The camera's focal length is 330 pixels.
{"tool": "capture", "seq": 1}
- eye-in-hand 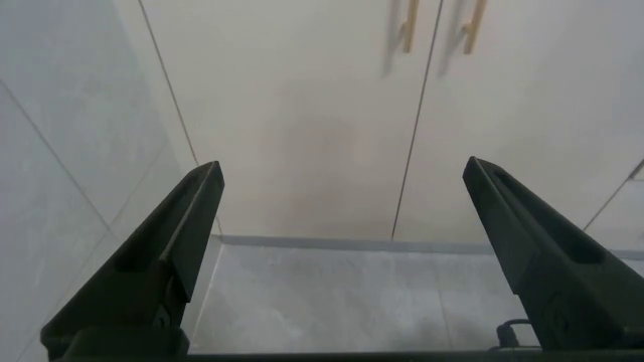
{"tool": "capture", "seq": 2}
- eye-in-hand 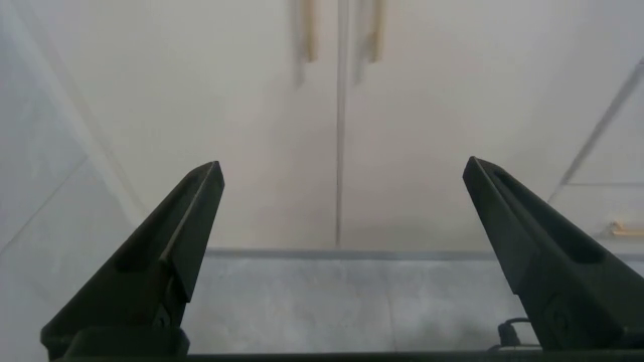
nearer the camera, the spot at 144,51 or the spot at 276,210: The spot at 144,51.
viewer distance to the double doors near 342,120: 48.6 cm.
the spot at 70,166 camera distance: 53.2 cm.
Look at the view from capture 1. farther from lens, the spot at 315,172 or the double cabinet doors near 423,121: The spot at 315,172.
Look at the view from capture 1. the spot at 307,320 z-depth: 72.1 cm.
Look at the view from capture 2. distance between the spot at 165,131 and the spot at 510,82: 50.7 cm.
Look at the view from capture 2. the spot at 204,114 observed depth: 48.3 cm.
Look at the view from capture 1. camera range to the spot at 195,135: 56.1 cm.
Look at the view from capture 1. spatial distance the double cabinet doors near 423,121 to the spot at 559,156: 26.0 cm.
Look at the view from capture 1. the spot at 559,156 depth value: 55.8 cm.
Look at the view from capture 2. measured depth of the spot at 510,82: 44.2 cm.
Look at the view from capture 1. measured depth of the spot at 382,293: 77.0 cm.
